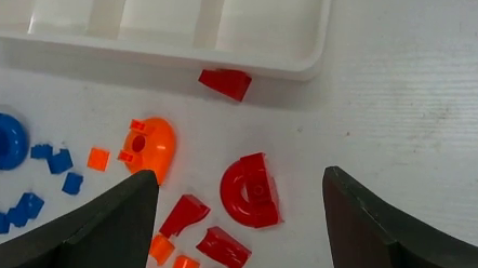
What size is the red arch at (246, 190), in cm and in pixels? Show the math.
True size ≈ 4.7 cm
Edges: (239, 159), (256, 227)
Size in pixels = √((256 - 239)² + (227 - 159)²) = 70 px
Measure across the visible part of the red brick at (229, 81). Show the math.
True size ≈ 3.5 cm
Edges: (203, 70), (246, 89)
Size in pixels = √((246 - 203)² + (89 - 70)²) = 47 px
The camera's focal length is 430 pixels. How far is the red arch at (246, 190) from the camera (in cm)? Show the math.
Depth = focal length · true size / size in pixels = 430 · 4.7 / 70 = 28.9 cm
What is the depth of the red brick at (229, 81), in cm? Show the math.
Depth = focal length · true size / size in pixels = 430 · 3.5 / 47 = 32.0 cm
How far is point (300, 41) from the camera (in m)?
0.31
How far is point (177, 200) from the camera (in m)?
0.32
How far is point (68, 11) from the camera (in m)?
0.37
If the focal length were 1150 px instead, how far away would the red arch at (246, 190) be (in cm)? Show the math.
Depth = focal length · true size / size in pixels = 1150 · 4.7 / 70 = 77.2 cm
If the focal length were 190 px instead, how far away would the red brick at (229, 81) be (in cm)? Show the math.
Depth = focal length · true size / size in pixels = 190 · 3.5 / 47 = 14.1 cm
